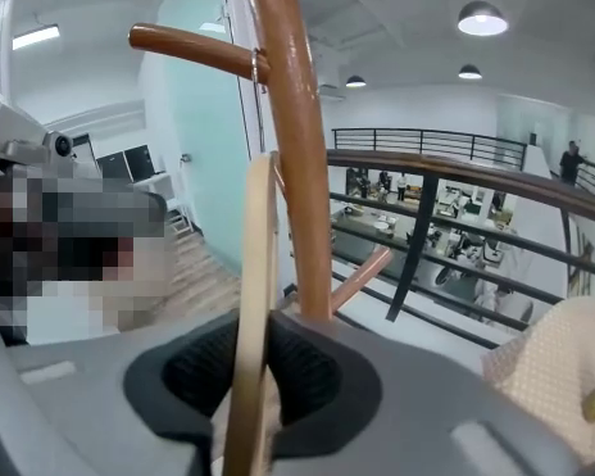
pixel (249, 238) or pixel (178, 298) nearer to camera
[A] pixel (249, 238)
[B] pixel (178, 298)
A
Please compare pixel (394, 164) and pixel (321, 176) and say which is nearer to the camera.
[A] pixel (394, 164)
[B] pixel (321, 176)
B
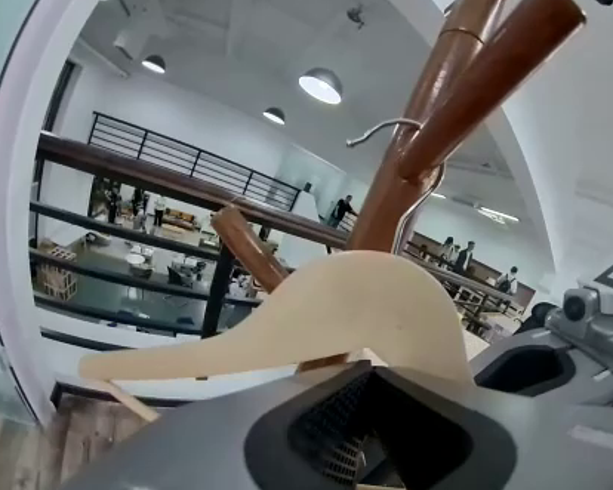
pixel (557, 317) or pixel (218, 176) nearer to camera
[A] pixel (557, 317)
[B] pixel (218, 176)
A
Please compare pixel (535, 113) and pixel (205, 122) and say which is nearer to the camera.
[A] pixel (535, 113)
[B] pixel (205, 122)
A
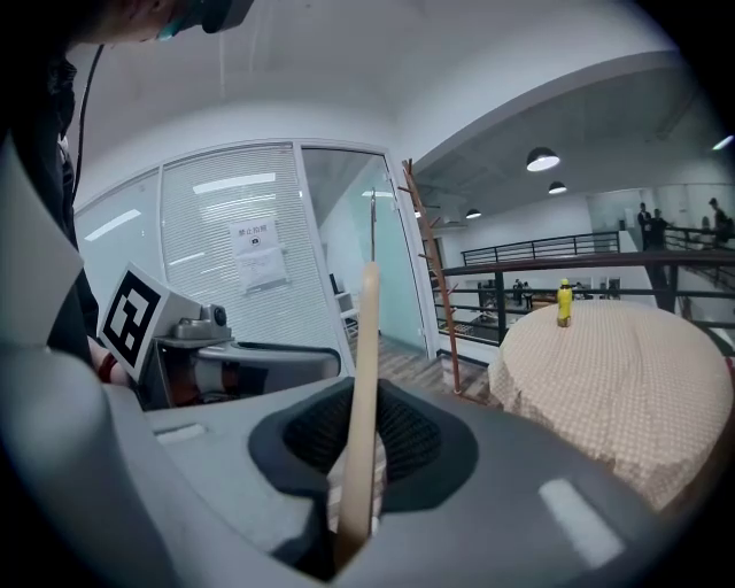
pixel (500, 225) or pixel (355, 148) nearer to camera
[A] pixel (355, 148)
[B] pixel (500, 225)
A
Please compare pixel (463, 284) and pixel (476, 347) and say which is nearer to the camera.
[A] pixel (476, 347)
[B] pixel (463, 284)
A
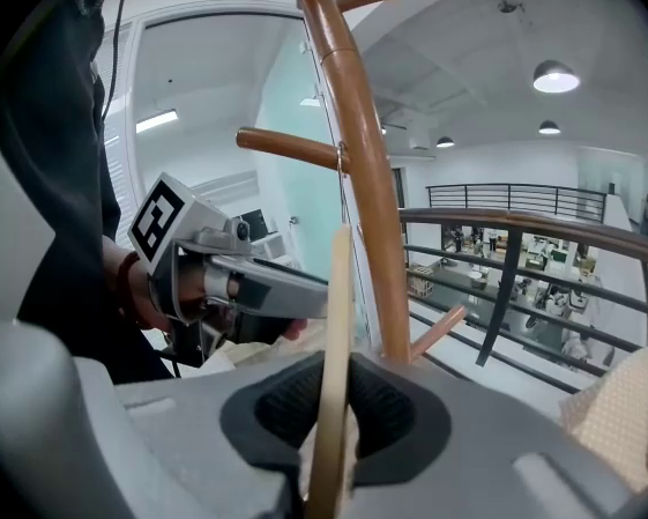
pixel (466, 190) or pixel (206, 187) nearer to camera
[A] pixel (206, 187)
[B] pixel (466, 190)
A
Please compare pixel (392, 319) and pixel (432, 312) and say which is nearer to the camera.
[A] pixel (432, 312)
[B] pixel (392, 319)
B
